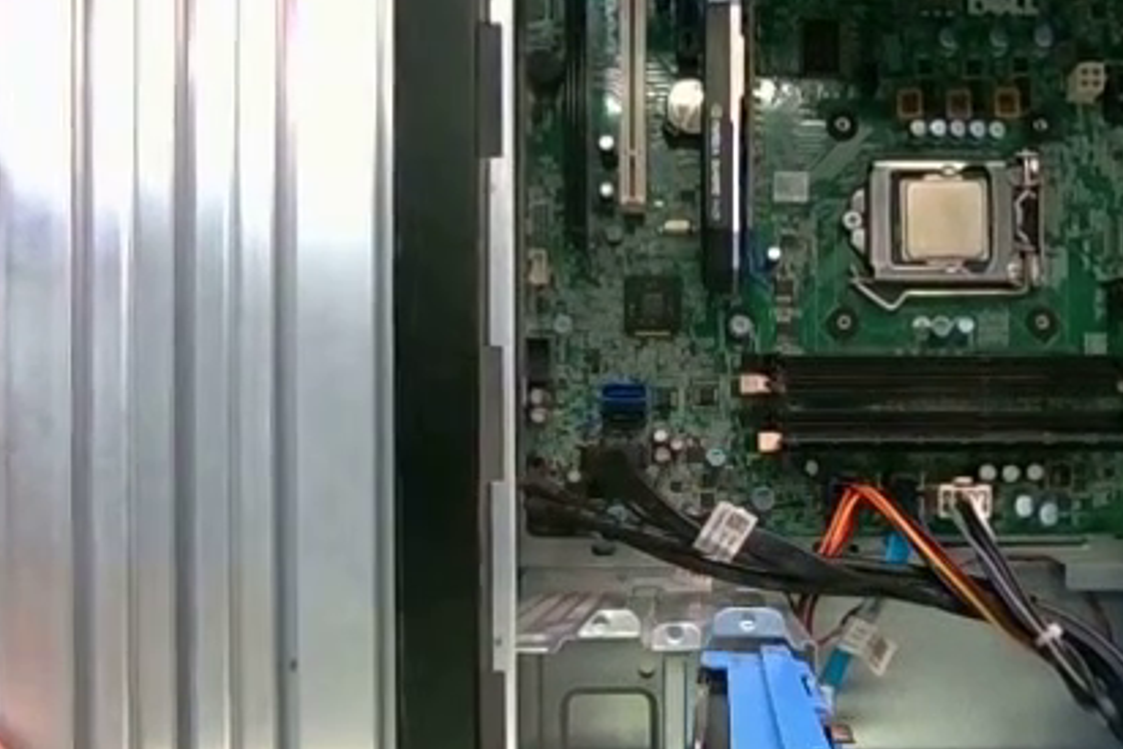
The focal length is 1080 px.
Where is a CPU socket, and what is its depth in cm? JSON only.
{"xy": [949, 219], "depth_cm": 40.1}
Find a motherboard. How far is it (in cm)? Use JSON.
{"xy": [849, 142], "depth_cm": 40.5}
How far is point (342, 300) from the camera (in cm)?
41.8
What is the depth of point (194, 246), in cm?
41.8
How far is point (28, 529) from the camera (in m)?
0.417
